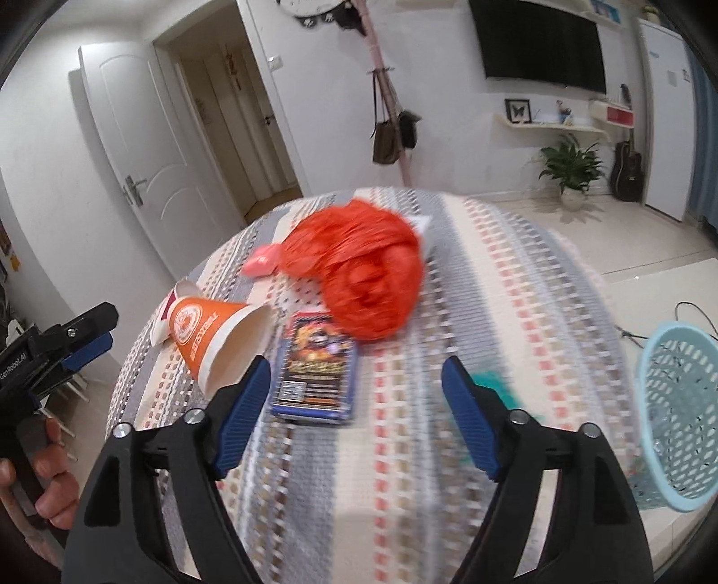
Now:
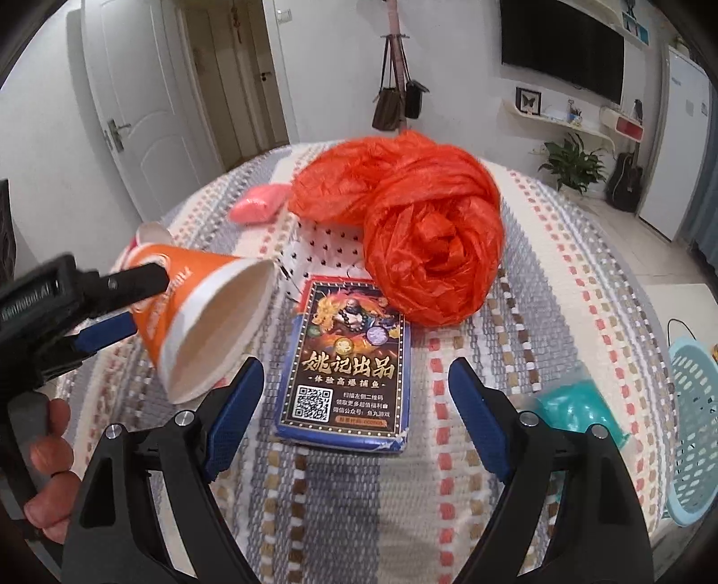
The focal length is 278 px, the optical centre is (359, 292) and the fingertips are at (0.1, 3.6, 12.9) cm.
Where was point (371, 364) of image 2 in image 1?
[328, 366]
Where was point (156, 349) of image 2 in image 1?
[196, 370]
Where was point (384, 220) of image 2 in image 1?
[331, 273]
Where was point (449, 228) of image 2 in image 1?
[373, 273]
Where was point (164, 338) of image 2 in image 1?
[201, 362]
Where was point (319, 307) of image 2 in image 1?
[299, 333]
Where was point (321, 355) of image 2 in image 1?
[298, 362]
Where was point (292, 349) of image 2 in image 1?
[281, 360]
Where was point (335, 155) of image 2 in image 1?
[306, 225]
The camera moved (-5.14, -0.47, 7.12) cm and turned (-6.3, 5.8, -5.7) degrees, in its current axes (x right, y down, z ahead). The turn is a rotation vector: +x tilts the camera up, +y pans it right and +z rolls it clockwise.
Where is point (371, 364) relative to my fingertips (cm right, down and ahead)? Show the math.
Match in image 1: (328, 366)
Lens distortion: small
Corrected for the turn = (328, 366) rotated by (6.3, -5.8, 5.7) degrees = (294, 330)
Disparity in x = 294 - 371 = -77 px
Pixels from centre = 294 - 359 = -65 px
Depth = (focal length * move right - pixels from centre * move ahead) / disparity = (278 * (-5.14) - (-65) * 7.12) / (-77) = (-1428.92 - (-462.8)) / (-77) = -966.12 / (-77) = 12.5 cm
Right of the camera = (x - centre x) * depth / focal length = (371 - 359) * 12.5 / 278 = 0.5 cm
Down from the camera = (y - centre y) * depth / focal length = (364 - 292) * 12.5 / 278 = 3.2 cm
Offset = (right, down, depth) - fingertips = (0.5, 3.2, 12.5) - (0.1, 3.6, 12.9) = (0.4, -0.4, -0.4) cm
Between the fingers? yes
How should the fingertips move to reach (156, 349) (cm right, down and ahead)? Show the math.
Match in image 1: (196, 370)
Lens distortion: too large to triangulate
Depth by eye: about 11.6 cm
Right of the camera: about -10.7 cm
Down from the camera: about 3.0 cm
Offset = (right, down, depth) - fingertips = (-10.7, 3.0, 11.6) - (0.1, 3.6, 12.9) = (-10.8, -0.6, -1.3) cm
Between the fingers? no
